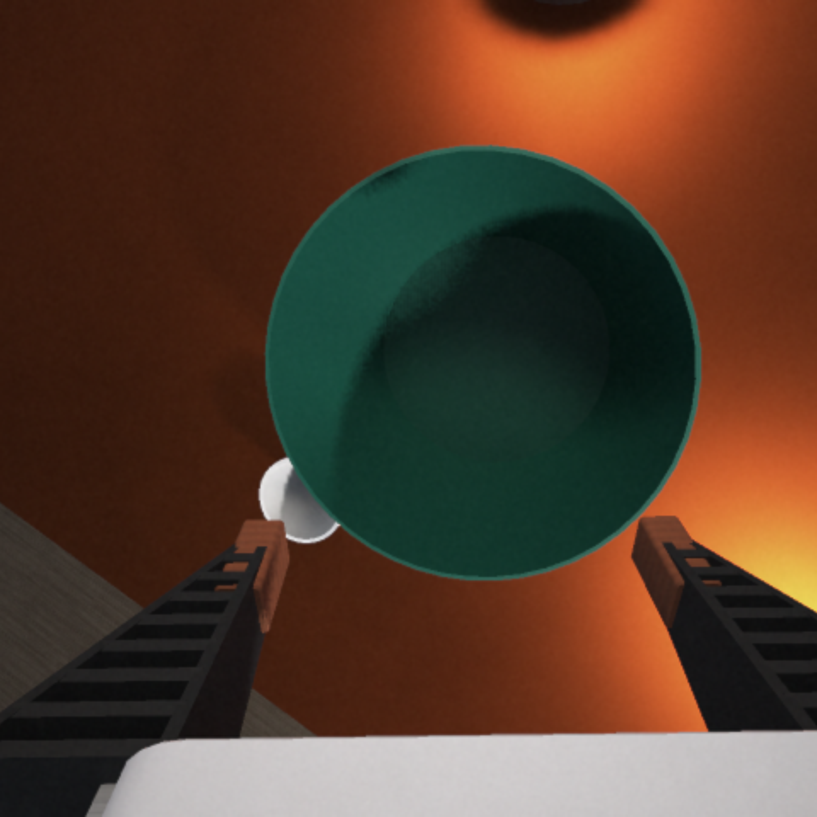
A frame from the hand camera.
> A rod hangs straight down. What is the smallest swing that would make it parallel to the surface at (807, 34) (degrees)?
90°
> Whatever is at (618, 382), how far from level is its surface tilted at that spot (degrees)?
69°
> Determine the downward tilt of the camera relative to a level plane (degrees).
72°
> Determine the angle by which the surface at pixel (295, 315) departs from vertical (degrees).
2°
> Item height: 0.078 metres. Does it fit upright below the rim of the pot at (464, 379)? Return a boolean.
true
